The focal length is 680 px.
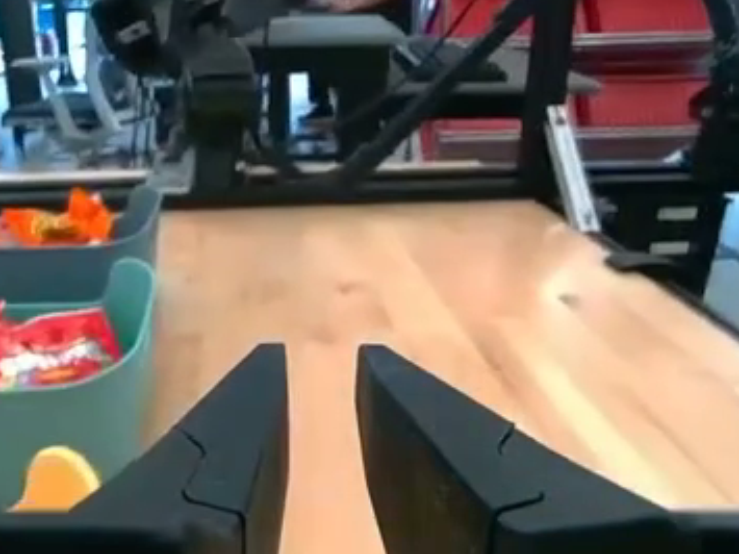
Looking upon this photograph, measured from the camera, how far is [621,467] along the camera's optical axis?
0.371m

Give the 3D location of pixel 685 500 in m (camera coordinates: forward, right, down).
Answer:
(0.353, 0.151, 0.108)

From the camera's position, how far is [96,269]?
1.339ft

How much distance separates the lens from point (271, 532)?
0.075 metres

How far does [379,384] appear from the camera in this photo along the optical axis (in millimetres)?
92

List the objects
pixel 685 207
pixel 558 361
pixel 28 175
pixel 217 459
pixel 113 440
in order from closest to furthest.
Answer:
pixel 217 459 → pixel 113 440 → pixel 558 361 → pixel 28 175 → pixel 685 207

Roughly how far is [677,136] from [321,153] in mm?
2902

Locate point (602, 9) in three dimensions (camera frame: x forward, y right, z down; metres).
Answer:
(3.227, 1.058, -1.234)

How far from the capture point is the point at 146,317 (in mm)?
323

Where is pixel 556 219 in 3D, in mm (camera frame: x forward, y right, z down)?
(744, 194, -61)

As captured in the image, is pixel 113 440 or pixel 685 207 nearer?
pixel 113 440

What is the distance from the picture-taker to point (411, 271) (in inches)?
23.42

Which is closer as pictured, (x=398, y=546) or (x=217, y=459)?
(x=217, y=459)

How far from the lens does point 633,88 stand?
10.413ft

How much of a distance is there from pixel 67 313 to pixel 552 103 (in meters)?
0.590

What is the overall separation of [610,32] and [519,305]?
3101 millimetres

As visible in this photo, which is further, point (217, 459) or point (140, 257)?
point (140, 257)

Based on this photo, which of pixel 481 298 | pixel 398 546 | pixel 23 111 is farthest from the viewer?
pixel 23 111

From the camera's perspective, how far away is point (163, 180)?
738 millimetres

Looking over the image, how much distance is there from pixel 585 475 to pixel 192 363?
39.5 cm

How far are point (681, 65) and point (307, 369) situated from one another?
11.357ft

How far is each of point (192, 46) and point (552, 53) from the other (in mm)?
464

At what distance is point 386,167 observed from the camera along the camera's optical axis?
0.841m
